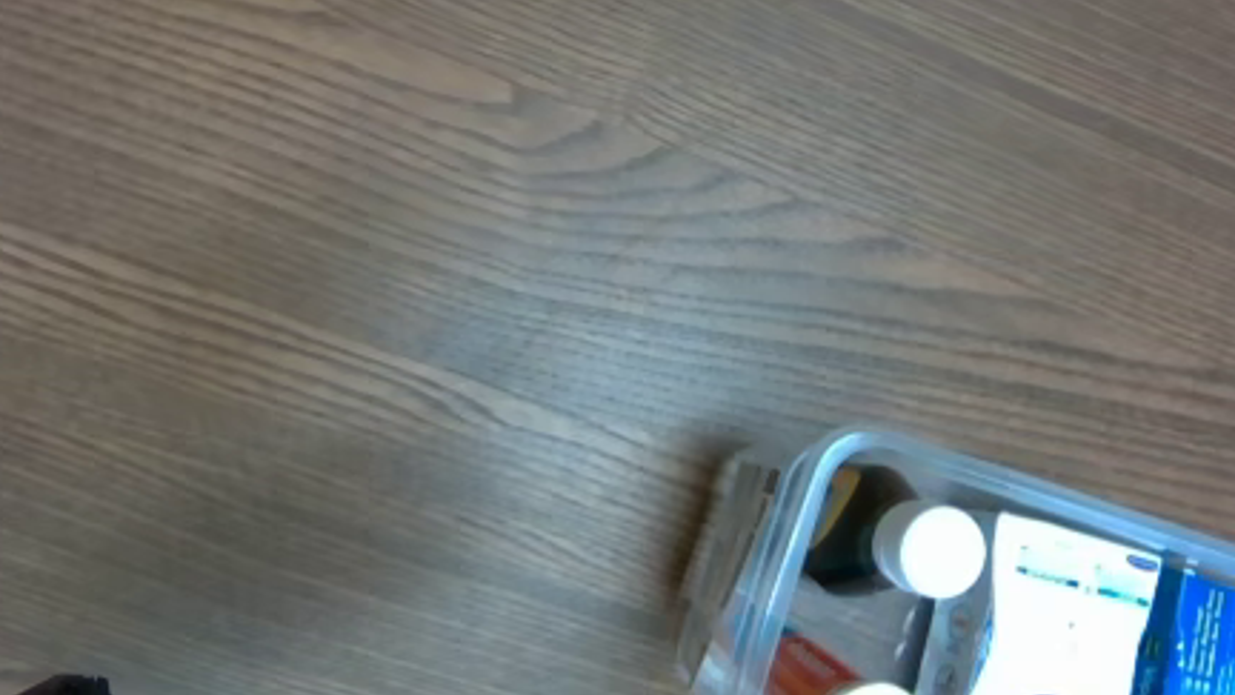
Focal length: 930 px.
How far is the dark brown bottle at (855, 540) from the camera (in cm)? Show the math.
Actual size: about 4.8 cm
Endpoints: (844, 592), (873, 467)
Size in the image = sqrt((873 - 844)^2 + (592 - 467)^2) = 128 px
Distance from the camera = focal length * actual size / size in the image = 930 * 4.8 / 128 = 34.9 cm
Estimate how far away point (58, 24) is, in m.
0.357
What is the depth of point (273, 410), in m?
0.372
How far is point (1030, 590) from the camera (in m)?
0.384
